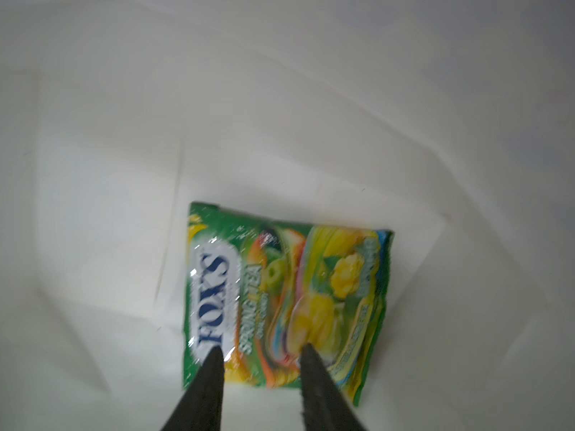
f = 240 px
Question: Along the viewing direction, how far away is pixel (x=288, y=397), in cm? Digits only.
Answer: 21

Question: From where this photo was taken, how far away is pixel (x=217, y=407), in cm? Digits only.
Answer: 8

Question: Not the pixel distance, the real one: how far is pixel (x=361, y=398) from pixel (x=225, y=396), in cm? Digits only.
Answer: 12

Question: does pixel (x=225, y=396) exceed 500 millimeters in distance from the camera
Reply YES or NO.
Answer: NO

